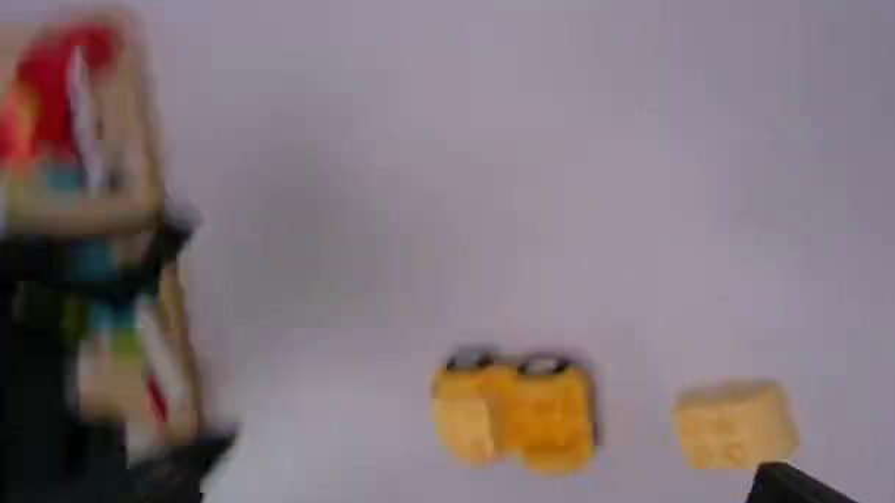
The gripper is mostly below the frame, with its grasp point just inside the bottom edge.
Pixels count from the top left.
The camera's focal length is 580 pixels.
whats the distance gripper tips -> the pale yellow block seen at 732,424
Tell me briefly.
Answer: 21.1 cm in a straight line.
